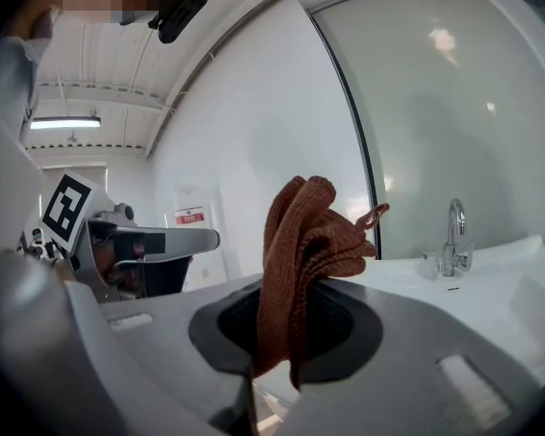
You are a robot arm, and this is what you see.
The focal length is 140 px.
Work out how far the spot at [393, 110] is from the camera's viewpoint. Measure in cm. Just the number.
43.6
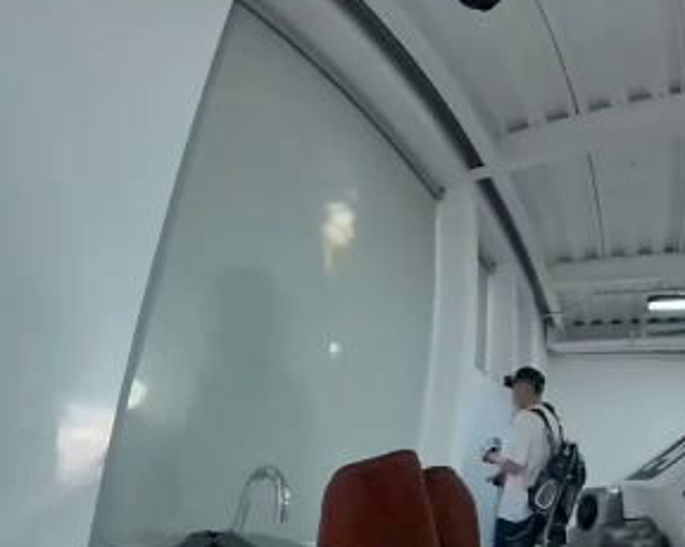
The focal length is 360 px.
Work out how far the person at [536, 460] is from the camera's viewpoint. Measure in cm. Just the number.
211.1
